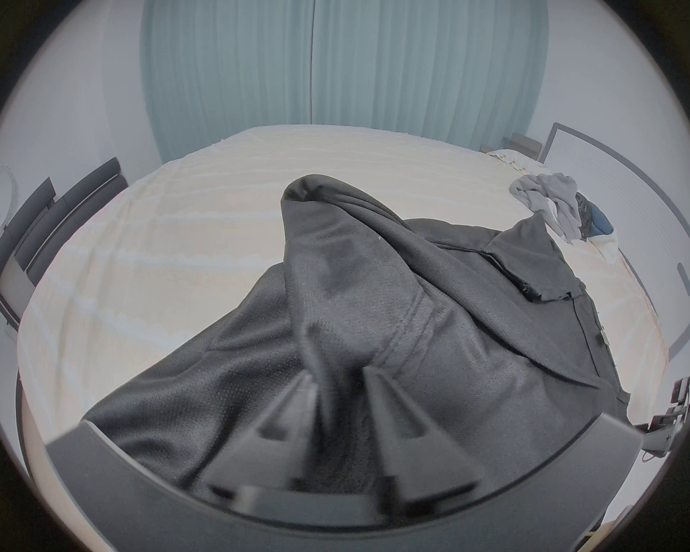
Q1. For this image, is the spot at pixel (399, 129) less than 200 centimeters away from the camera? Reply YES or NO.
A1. YES

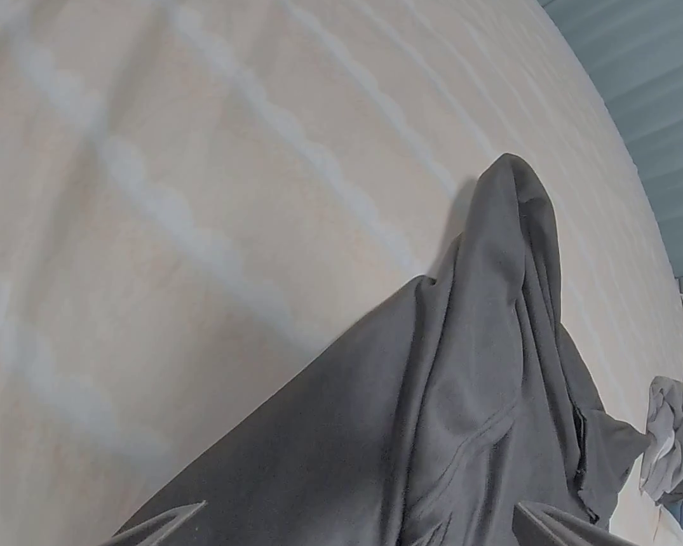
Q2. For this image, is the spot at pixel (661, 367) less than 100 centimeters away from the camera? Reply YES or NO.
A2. YES

